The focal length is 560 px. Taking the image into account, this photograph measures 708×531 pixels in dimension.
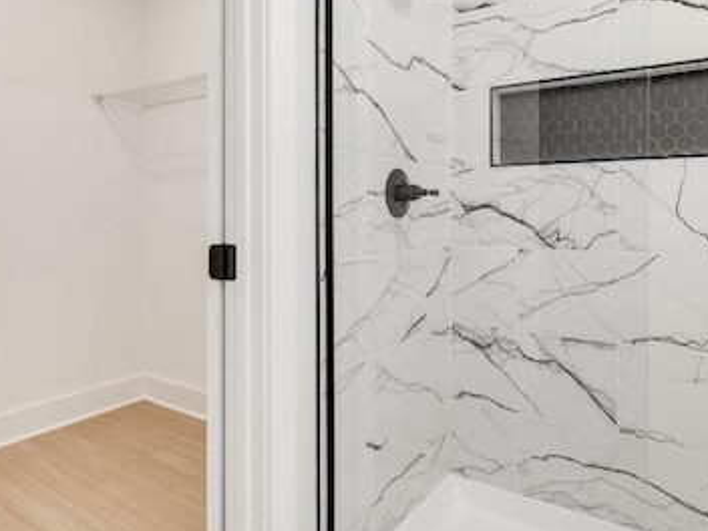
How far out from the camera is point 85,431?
284cm

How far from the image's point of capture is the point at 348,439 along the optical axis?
1494 millimetres

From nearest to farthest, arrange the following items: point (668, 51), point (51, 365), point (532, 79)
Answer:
1. point (532, 79)
2. point (668, 51)
3. point (51, 365)

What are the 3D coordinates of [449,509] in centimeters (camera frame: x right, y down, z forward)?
(28, 70, 171)

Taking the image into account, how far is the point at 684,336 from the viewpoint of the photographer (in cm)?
162

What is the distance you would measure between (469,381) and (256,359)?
0.67 meters

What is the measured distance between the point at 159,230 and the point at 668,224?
2482 mm

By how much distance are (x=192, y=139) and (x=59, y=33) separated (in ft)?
2.70

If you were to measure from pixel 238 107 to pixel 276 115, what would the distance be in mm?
87

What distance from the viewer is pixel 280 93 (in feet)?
4.03

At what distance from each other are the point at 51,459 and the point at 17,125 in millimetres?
1516

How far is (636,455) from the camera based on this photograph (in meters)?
1.31

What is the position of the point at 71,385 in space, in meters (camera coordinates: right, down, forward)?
(-1.45, 0.60, 2.96)

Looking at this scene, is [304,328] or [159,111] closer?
[304,328]

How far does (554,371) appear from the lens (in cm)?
137

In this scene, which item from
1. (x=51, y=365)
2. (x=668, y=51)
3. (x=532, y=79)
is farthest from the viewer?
(x=51, y=365)

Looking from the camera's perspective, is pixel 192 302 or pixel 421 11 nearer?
pixel 421 11

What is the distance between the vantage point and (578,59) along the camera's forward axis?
1.20 metres

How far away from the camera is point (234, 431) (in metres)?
1.31

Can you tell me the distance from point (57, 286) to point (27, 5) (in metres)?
1.37

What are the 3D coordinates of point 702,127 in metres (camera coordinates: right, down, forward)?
(1.00, -0.40, 1.55)

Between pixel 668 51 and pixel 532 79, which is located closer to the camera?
pixel 532 79

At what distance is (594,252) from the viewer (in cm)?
124
